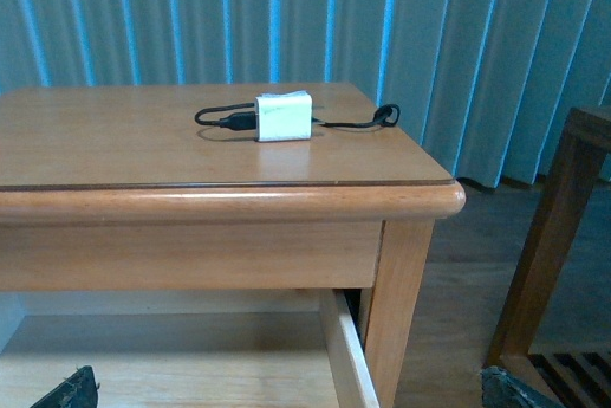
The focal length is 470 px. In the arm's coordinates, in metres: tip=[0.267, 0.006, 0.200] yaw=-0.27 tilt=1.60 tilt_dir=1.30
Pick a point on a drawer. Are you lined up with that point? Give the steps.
Drawer: at (351, 382)
Spot straight below the gripper: below the picture
Gap right in the picture ≈ 0.069 m
Gap up in the picture ≈ 0.200 m
Picture right, in the arm's axes = (cos(yaw), sin(yaw)) = (cos(-0.27), sin(-0.27)) = (0.964, -0.267)
Picture up, in the arm's axes = (-sin(yaw), cos(yaw)) = (0.267, 0.964)
Move = gap right × picture right + gap up × picture up = 0.069 × (0.964, -0.267) + 0.200 × (0.267, 0.964) = (0.120, 0.174) m
Target = tip + move = (0.267, 0.006) + (0.120, 0.174) = (0.387, 0.180) m
Distance to move = √(0.120² + 0.174²) = 0.211 m
Lined up (within 0.02 m)? 0.211 ≥ 0.02, so no
